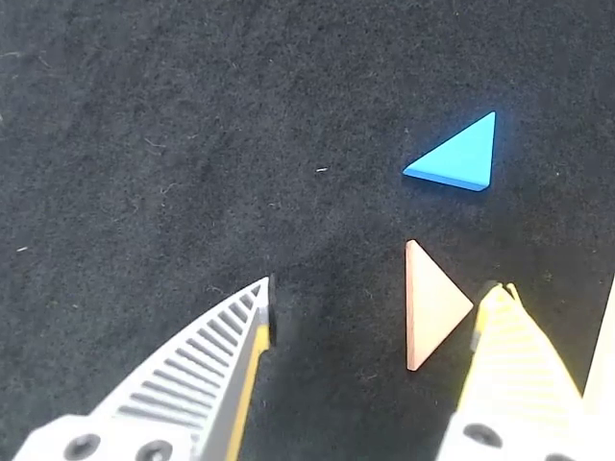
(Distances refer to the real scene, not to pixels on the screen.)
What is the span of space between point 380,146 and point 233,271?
0.257ft

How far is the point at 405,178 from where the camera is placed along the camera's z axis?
179 mm

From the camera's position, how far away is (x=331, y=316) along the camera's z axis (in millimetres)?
165

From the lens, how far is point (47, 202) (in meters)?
0.160

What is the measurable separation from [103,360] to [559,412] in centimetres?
13.7

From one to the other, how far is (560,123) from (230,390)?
0.598 feet

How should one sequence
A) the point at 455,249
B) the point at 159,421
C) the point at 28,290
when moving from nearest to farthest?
the point at 159,421, the point at 28,290, the point at 455,249

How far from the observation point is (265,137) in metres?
0.175

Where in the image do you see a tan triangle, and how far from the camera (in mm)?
(430, 303), 164 mm

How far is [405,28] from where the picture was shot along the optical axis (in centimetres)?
19.2

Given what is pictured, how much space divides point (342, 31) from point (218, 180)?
0.277 ft

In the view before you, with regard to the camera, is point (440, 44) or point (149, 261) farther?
point (440, 44)

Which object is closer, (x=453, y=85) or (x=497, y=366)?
(x=497, y=366)

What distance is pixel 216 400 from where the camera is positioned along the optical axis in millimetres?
88

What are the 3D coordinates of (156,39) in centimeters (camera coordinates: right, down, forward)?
(-5.7, -7.4, 17.6)

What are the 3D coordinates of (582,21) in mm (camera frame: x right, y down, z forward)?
(134, -96, 204)

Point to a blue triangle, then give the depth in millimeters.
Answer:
(461, 156), 176 millimeters

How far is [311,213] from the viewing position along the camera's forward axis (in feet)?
0.563

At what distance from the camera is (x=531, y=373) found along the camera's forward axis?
0.091 metres
